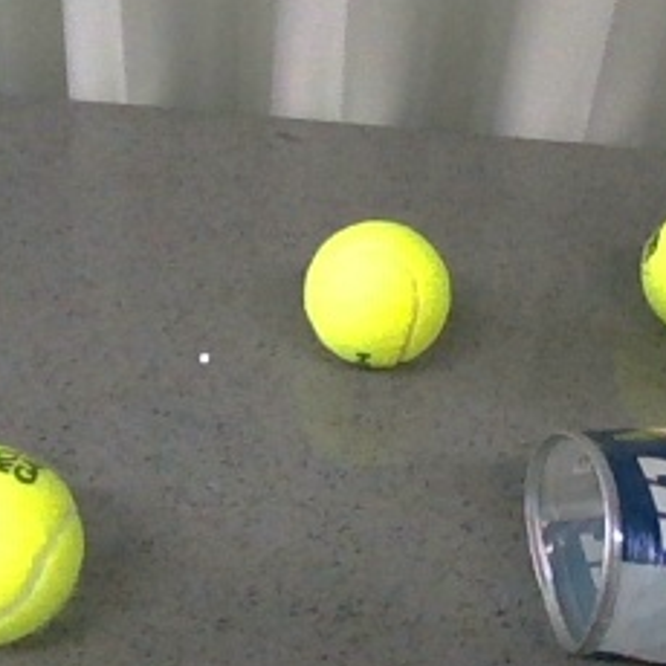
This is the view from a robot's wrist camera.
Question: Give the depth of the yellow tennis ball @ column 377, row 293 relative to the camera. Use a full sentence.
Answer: The camera sees the yellow tennis ball @ column 377, row 293 at a depth of 0.513 m.

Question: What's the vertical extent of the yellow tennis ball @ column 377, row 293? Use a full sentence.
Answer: The yellow tennis ball @ column 377, row 293 rises 0.059 m from the table.

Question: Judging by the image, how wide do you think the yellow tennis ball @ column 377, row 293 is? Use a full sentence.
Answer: A grasp on the yellow tennis ball @ column 377, row 293 requires a jaw opening of about 0.065 m.

